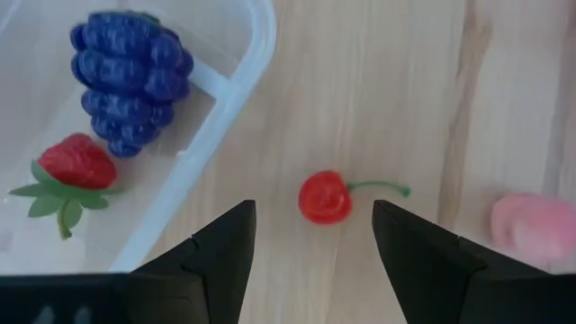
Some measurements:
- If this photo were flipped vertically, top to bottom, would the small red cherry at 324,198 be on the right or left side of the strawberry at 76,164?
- right
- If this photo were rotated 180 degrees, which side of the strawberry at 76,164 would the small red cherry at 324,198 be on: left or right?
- left
